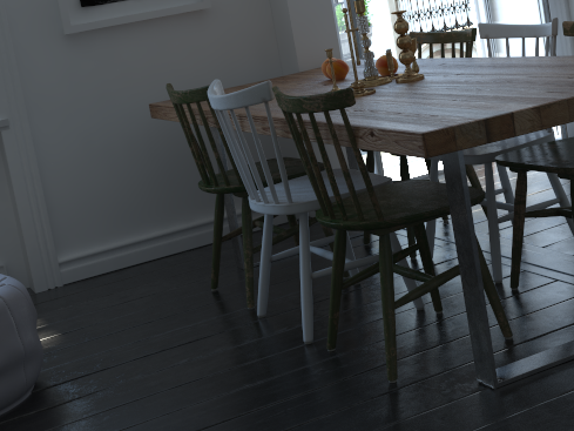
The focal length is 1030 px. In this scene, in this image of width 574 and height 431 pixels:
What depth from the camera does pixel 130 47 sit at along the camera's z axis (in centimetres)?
457

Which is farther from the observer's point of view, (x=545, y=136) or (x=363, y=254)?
(x=363, y=254)

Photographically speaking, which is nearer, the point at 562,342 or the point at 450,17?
the point at 562,342

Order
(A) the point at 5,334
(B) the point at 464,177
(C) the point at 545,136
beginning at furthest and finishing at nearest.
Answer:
(C) the point at 545,136, (A) the point at 5,334, (B) the point at 464,177

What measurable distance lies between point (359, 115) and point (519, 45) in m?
13.6

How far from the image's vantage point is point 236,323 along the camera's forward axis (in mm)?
3627

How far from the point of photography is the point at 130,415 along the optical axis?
9.83ft

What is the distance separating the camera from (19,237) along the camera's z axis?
4587 mm

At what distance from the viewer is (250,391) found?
3010 millimetres

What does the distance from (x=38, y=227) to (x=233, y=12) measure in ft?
4.33

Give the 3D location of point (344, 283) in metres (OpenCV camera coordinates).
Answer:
(0.17, 0.20, 3.17)

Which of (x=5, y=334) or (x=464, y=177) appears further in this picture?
(x=5, y=334)

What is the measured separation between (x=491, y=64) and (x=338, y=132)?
3.36ft

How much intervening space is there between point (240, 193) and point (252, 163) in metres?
0.46

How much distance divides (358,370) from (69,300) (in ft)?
5.58

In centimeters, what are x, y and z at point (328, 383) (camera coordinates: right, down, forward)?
(12, 47, 297)

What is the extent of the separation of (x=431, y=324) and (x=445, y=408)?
620 mm

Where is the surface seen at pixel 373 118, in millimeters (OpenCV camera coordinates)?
(239, -268, 2832)

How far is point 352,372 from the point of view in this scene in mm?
3014

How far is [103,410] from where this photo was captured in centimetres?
307

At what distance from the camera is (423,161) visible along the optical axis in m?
5.77

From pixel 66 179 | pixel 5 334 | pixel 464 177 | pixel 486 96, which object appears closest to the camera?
pixel 464 177

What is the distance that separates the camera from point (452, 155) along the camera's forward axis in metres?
2.62
